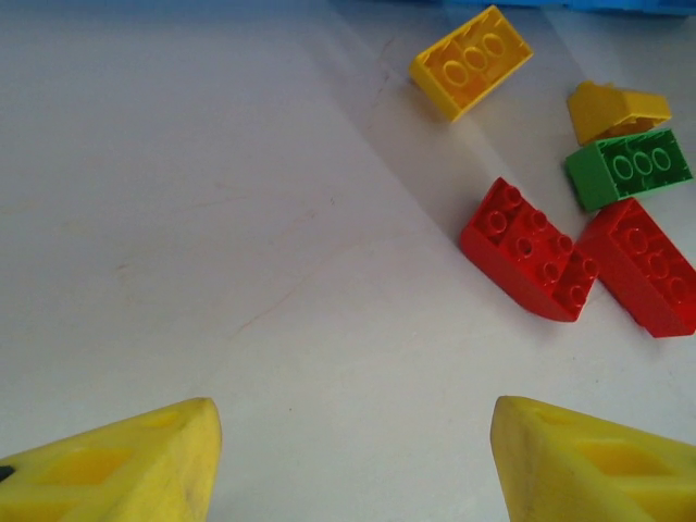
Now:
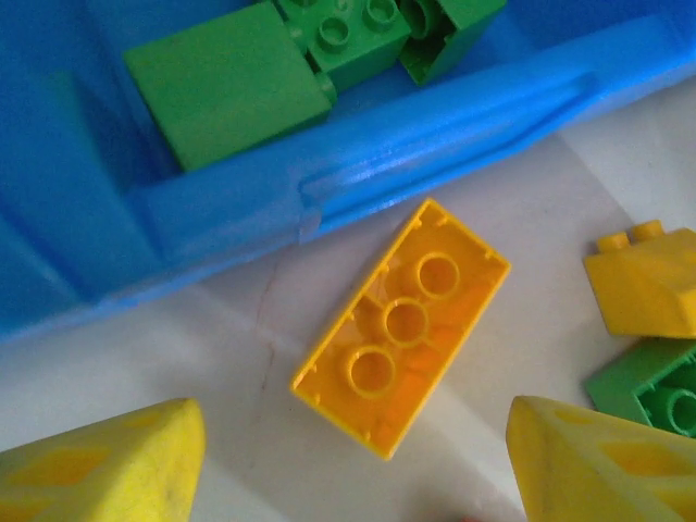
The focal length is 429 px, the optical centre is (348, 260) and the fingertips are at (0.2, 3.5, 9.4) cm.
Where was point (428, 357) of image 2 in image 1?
[485, 78]
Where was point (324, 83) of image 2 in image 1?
out of view
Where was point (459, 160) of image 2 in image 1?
out of view
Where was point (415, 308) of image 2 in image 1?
[481, 55]
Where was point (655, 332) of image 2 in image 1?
[607, 125]
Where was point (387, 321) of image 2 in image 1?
[465, 55]
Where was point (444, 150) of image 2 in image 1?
out of view
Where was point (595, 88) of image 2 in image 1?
out of view
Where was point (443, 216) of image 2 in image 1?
[500, 18]
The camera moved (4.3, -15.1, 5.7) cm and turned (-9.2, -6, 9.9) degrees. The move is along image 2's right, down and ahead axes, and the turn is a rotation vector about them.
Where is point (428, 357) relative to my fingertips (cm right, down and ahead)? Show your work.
Same point in image 1: (485, 78)
Lens distortion: small
With the camera's turn undone = (485, 78) rotated by (9.2, 6, -9.9) degrees = (507, -48)
Disparity in y = -48 - 357 = -405 px
Pixels from centre = -48 - 260 = -308 px
Depth = (focal length * move down - pixels from centre * move ahead) / disparity = (429 * (-15.1) - (-308) * 5.7) / (-405) = (-6477.9 - (-1755.6)) / (-405) = -4722.3 / (-405) = 11.7 cm
Right of the camera = (x - centre x) * depth / focal length = (428 - 348) * 11.7 / 429 = 2.2 cm
Down from the camera = (y - centre y) * depth / focal length = (357 - 260) * 11.7 / 429 = 2.6 cm
From the fingertips = (right, down, depth) - fingertips = (2.2, 2.6, 11.7) - (0.2, 3.5, 9.4) = (2.0, -0.9, 2.3) cm
Would the fingertips close on that exact spot? no
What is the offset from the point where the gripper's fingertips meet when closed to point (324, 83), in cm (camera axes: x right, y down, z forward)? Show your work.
Same point in image 1: out of view, so can't triangulate
Depth by eye: about 10.8 cm
Right of the camera = (x - centre x) * depth / focal length = (324 - 348) * 10.8 / 429 = -0.6 cm
Down from the camera = (y - centre y) * depth / focal length = (83 - 260) * 10.8 / 429 = -4.5 cm
From the fingertips = (right, down, depth) - fingertips = (-0.6, -4.5, 10.8) - (0.2, 3.5, 9.4) = (-0.8, -8.0, 1.4) cm
Would the fingertips close on that exact spot? no
